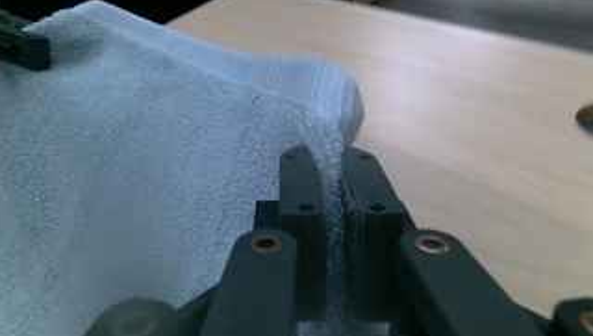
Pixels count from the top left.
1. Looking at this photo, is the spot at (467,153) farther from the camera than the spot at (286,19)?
no
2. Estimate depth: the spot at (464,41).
41.4 cm
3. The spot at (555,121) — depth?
31.1 cm
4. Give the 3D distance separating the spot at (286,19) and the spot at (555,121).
35.0 cm
